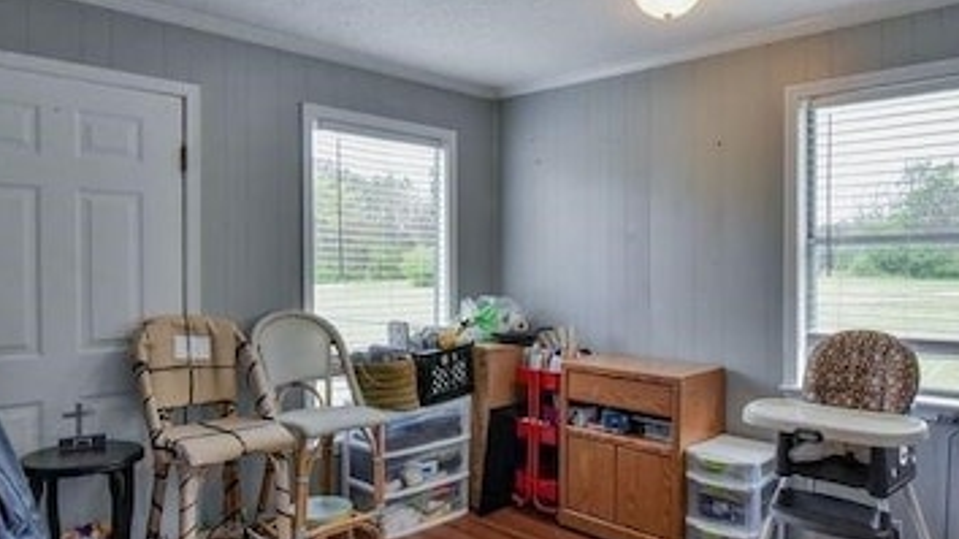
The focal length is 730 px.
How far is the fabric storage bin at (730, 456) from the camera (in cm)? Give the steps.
Edges: (686, 451), (774, 467)
True size ≈ 38.5 cm
Apparent size = sqrt((774 - 686)^2 + (467 - 451)^2) = 89 px
Distance from the camera = focal length * true size / apparent size = 730 * 38.5 / 89 = 315.8 cm
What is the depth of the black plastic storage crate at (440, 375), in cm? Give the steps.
Edges: (442, 348), (442, 403)
True size ≈ 26.9 cm
Apparent size = 403 - 348 = 55 px
Distance from the camera = focal length * true size / apparent size = 730 * 26.9 / 55 = 357.0 cm
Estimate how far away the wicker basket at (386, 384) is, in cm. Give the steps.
Edges: (355, 377), (417, 377)
True size ≈ 28.9 cm
Apparent size = 417 - 355 = 62 px
Distance from the camera = focal length * true size / apparent size = 730 * 28.9 / 62 = 340.3 cm
